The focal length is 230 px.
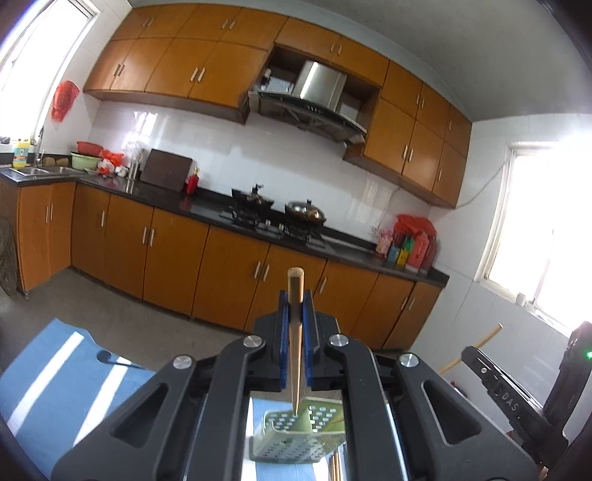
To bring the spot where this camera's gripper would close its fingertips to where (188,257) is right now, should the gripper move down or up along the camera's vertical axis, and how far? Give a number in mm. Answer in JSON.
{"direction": "down", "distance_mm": 66}

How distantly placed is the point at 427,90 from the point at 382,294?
1.858 metres

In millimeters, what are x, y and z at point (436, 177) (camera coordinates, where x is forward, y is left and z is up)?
(1670, -1245, 569)

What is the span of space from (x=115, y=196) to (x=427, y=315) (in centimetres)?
264.2

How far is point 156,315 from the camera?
132.5 cm

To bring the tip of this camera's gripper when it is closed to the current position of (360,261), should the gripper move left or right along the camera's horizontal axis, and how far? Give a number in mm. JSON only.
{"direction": "right", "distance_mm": 452}

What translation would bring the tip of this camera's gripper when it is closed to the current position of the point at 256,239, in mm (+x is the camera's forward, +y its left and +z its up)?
(1218, 231, 47)

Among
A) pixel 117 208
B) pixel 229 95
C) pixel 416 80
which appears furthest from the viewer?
pixel 416 80

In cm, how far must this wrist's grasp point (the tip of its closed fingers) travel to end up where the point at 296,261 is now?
129.8

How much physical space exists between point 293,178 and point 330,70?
977 millimetres

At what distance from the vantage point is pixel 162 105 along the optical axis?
146.6 centimetres

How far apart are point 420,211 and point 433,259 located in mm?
547

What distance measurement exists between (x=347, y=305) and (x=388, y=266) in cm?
46.5

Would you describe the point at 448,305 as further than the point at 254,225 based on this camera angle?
Yes

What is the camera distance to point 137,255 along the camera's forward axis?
124.2 cm

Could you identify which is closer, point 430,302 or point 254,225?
point 254,225

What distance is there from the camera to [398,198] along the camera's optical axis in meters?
2.062

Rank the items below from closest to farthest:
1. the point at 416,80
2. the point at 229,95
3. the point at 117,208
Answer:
the point at 117,208
the point at 229,95
the point at 416,80

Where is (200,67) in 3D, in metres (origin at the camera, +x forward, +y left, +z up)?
(1.179, 0.687, 1.260)

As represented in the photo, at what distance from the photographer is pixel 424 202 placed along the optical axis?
2121 millimetres

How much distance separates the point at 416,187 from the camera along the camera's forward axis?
69.10 inches

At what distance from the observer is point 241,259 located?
1.364m

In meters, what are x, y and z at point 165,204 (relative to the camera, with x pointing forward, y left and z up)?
(1.231, 0.798, 0.227)

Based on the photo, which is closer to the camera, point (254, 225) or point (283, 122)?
point (254, 225)

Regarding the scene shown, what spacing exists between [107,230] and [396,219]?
8.163 ft

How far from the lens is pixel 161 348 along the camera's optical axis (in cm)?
107.9

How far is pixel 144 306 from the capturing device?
4.415ft
